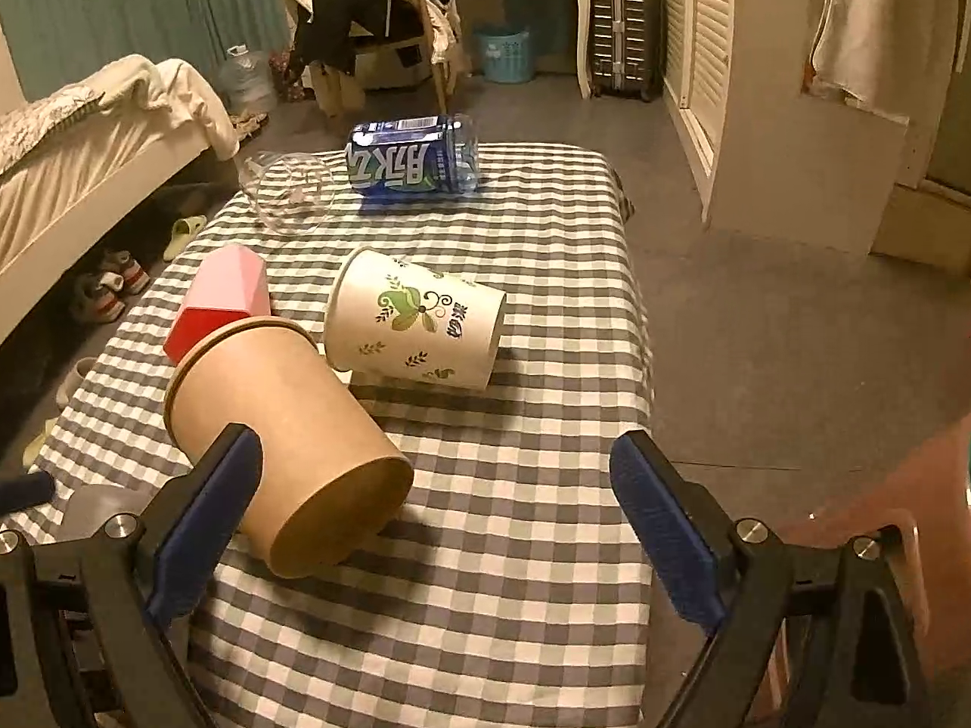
depth check: moving the brown paper cup at pixel (334, 478) to the white printed cup at pixel (406, 320), does it go closer to the camera or farther from it? farther
Is the white printed cup at pixel (406, 320) over 0.04m wide? (Y/N) Y
Hey, the place where the blue-labelled bottle at pixel (406, 156) is: how would the brown paper cup at pixel (334, 478) have to move to get there, in the camera's left/right, up/down and forward/back? (in meters) 0.008 to the right, then 0.177 up, then 0.227 forward
If the robot picked up the blue-labelled bottle and carried it over to the white printed cup at pixel (406, 320), would it move up or down in the image? down
